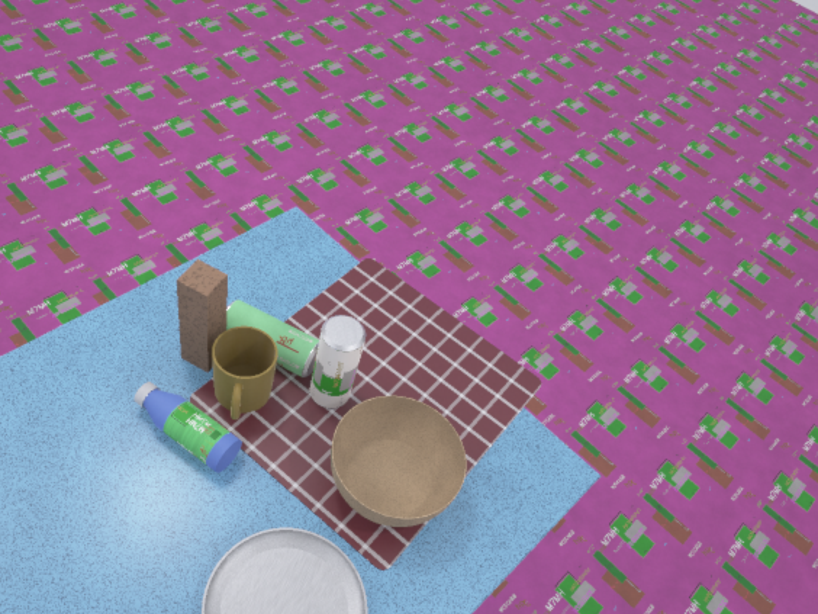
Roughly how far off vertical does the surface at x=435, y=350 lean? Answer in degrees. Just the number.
90

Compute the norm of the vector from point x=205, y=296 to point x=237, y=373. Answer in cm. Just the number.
15

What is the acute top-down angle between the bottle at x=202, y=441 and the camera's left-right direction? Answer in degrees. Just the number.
32

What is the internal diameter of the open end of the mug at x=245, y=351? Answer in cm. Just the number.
7

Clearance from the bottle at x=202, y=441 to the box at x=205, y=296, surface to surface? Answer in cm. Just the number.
6

